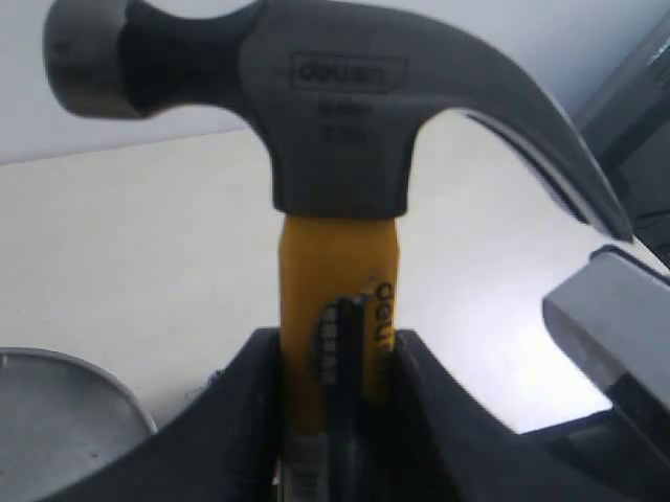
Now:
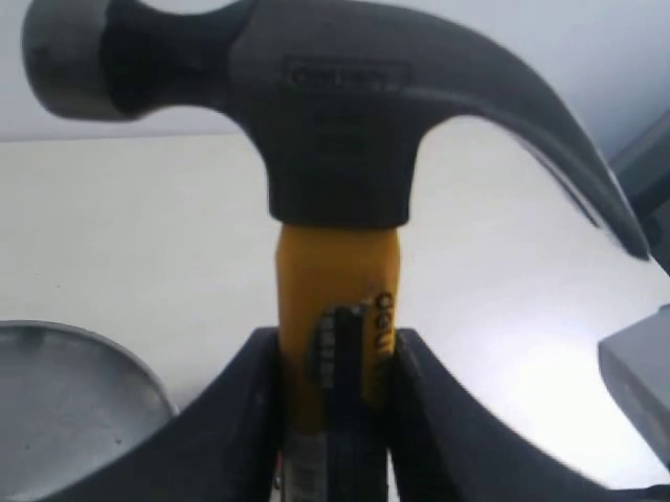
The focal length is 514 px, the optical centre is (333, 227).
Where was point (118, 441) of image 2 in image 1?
[94, 456]
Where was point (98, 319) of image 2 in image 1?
[62, 338]
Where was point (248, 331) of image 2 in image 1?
[218, 330]
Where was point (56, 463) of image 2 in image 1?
[32, 486]
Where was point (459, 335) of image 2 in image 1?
[432, 308]
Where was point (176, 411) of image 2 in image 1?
[150, 419]
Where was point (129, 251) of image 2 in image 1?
[87, 266]
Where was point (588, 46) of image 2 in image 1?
[534, 6]
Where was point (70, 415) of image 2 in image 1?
[42, 437]
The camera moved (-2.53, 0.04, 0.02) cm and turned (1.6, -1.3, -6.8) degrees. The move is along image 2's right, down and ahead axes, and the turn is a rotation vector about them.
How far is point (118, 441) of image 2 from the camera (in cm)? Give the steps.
Same point in image 1: (94, 456)
Lens distortion: small
Corrected for the turn = (94, 456) rotated by (-1.6, 1.3, 6.8) degrees = (79, 441)
Parallax in x = 79 - 118 = -39 px
Pixels from centre = 79 - 333 = -254 px
Depth = (focal length * move right - pixels from centre * move ahead) / parallax = (514 * (-2.53) - (-254) * 0.02) / (-39) = (-1300.42 - (-5.08)) / (-39) = -1295.34 / (-39) = 33.2 cm
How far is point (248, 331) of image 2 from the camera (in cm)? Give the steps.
Same point in image 1: (218, 330)
Lens distortion: small
Corrected for the turn = (218, 330) rotated by (-1.6, 1.3, 6.8) degrees = (217, 331)
Parallax in x = 217 - 248 = -31 px
Pixels from centre = 217 - 333 = -116 px
Depth = (focal length * move right - pixels from centre * move ahead) / parallax = (514 * (-2.53) - (-116) * 0.02) / (-31) = (-1300.42 - (-2.32)) / (-31) = -1298.1 / (-31) = 41.9 cm
